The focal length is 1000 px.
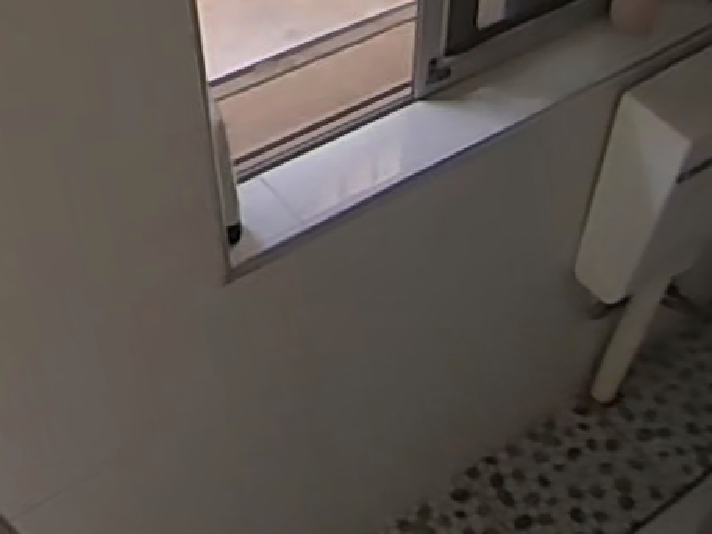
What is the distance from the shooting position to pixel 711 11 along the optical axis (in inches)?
55.48

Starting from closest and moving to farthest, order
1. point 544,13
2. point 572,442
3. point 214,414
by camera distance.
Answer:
point 544,13, point 214,414, point 572,442

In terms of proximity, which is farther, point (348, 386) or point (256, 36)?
point (348, 386)

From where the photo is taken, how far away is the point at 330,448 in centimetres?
173.5

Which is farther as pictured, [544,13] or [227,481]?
[227,481]

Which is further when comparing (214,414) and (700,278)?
(700,278)

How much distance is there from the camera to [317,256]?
175.4 cm

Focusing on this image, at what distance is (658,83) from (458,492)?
2.723ft

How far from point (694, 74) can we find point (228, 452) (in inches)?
36.78

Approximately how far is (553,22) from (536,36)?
29 millimetres

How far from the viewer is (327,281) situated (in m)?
1.761

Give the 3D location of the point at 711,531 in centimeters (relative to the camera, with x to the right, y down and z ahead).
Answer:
(68.5, 51.1, 187.9)

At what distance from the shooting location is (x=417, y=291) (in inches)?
69.89

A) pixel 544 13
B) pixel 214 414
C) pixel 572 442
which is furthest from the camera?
pixel 572 442

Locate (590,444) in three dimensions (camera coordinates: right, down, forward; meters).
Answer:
(0.446, 0.337, 1.867)

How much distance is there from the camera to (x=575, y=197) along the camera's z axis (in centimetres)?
143.9

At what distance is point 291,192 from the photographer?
111.1 cm

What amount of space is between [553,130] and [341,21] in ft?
1.092

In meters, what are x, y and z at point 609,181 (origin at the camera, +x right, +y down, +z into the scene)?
(0.348, -0.116, 1.361)

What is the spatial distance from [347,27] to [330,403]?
2.259ft

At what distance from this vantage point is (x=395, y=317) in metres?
1.786

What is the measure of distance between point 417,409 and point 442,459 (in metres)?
0.100

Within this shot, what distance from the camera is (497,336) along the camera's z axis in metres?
1.785
